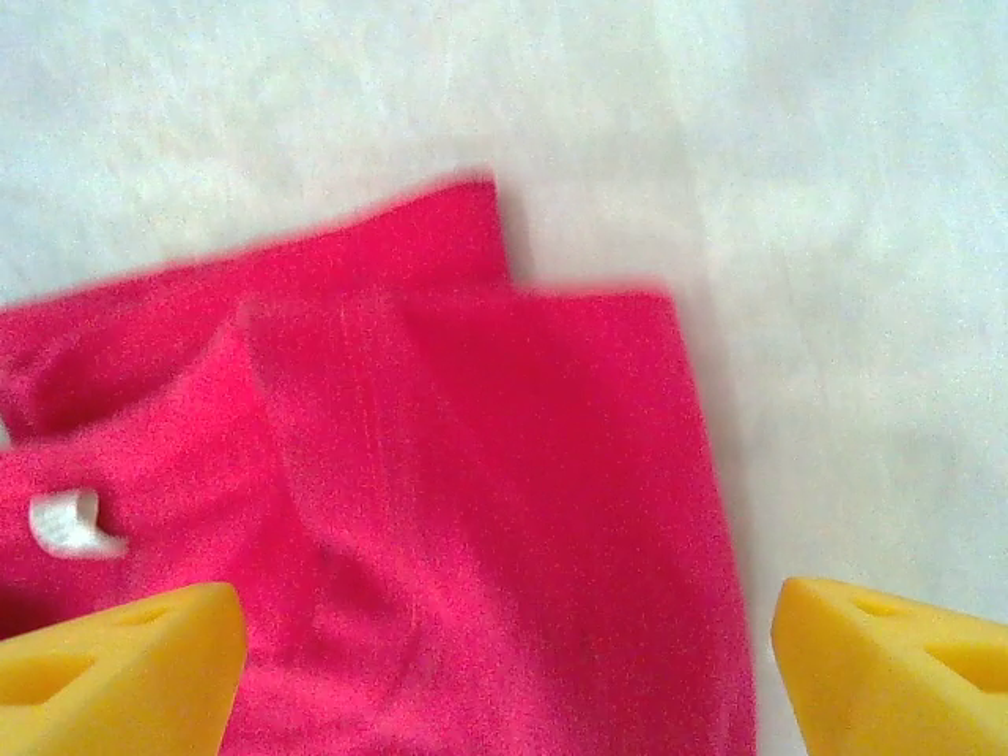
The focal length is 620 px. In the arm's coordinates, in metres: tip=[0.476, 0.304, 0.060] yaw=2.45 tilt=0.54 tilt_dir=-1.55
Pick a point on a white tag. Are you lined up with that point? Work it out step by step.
White tag: at (60, 518)
Going straight down, the gripper lands at: (532, 584)
Gap right in the picture: about -0.119 m
Gap up in the picture: about 0.001 m
Picture right, in the arm's axes = (cos(yaw), sin(yaw)) = (cos(2.45), sin(2.45)) = (-0.770, 0.638)
Picture up, in the arm's axes = (-sin(yaw), cos(yaw)) = (-0.638, -0.770)
Move = gap right * picture right + gap up * picture up = -0.119 * (-0.770, 0.638) + 0.001 * (-0.638, -0.770) = (0.091, -0.077) m
New position = tip + move = (0.476, 0.304) + (0.091, -0.077) = (0.567, 0.227) m
Length of the move = sqrt(0.091^2 + (-0.077)^2) = 0.119 m
Lined up (within 0.02 m)? 0.119 >= 0.02, so no
